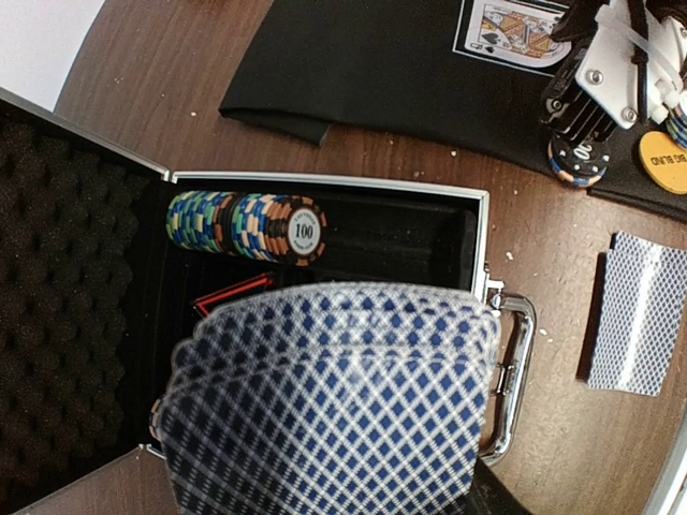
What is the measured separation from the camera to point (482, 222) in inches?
6.94

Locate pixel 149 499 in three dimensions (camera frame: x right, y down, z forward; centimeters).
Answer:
(-19.1, 21.7, 25.3)

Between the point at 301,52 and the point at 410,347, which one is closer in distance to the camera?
the point at 410,347

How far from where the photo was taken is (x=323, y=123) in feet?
0.735

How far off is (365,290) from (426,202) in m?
0.143

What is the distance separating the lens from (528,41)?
0.202 meters

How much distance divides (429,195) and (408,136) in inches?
2.36

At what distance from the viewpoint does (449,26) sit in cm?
21.5

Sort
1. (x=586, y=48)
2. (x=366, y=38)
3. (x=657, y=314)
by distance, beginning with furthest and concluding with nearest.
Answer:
(x=366, y=38), (x=657, y=314), (x=586, y=48)

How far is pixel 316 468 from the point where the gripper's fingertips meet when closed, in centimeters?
4.2

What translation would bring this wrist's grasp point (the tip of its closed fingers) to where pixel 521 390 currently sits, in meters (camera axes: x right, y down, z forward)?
(0.097, 0.020, 0.095)

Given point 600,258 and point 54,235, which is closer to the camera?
point 54,235

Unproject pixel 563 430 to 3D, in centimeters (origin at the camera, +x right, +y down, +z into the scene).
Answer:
(13.1, 10.2, 18.4)

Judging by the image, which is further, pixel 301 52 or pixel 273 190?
pixel 301 52

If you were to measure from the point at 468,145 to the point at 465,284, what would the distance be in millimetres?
92

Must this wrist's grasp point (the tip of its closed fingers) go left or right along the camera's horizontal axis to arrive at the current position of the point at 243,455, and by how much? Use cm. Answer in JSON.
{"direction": "left", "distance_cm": 2.0}

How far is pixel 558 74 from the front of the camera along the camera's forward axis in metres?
0.138

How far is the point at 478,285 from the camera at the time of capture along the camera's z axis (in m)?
0.174

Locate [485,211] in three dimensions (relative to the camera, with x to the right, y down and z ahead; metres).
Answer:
(0.068, -0.029, 0.176)

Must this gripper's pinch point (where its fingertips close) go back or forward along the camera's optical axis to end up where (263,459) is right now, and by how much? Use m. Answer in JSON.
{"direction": "back", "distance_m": 0.039}

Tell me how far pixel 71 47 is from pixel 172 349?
1.540 feet

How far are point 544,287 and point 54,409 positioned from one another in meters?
0.299

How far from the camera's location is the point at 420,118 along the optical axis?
213 millimetres

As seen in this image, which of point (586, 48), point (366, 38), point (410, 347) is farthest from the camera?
point (366, 38)

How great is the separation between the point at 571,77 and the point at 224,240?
201 mm

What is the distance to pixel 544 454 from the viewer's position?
0.610 ft

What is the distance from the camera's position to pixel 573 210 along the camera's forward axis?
0.194 m
